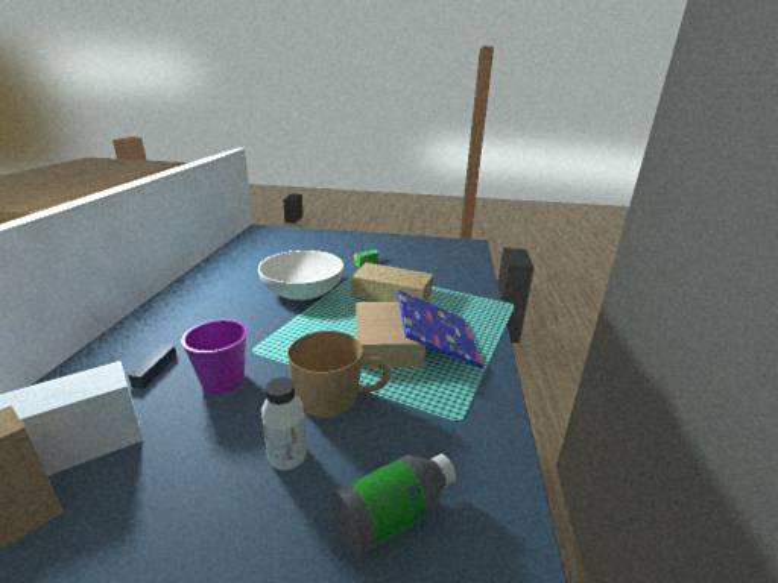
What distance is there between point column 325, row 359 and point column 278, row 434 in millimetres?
168
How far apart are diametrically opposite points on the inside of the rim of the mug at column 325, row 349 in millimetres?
93
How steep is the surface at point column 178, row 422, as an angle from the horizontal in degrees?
0
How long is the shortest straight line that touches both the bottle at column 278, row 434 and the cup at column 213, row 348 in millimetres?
115
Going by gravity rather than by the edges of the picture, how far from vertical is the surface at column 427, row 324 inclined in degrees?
65
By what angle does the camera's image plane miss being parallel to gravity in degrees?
26
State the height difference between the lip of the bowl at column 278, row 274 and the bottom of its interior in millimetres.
59
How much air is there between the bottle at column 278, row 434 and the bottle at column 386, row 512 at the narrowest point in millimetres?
80
